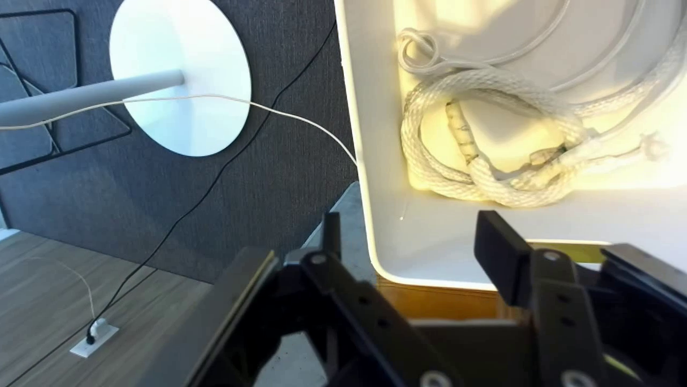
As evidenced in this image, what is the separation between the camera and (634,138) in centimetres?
37.2

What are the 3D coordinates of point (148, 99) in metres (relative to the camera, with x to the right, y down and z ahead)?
(-0.687, -0.331, 1.396)

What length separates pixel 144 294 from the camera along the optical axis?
161.9cm

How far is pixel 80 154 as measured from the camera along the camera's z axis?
1651mm

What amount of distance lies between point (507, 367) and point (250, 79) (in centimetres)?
126.3

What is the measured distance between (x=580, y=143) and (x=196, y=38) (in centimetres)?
118.1

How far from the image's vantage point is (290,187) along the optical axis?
4.454 feet

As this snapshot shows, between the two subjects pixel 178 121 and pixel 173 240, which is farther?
pixel 173 240

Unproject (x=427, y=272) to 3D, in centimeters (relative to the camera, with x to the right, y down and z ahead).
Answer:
(7.3, 6.8, 33.7)

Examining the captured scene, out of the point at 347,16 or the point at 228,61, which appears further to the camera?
the point at 228,61

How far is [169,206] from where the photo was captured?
158.1 centimetres

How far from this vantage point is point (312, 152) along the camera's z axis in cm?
127.7

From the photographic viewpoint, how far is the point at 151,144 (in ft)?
4.881

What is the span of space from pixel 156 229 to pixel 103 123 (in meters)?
0.464

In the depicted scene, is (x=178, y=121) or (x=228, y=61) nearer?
(x=228, y=61)

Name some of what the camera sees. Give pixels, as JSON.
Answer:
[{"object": "rope", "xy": [496, 185]}]

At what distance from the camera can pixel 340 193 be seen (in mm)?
1306

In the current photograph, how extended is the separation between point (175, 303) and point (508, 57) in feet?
5.132
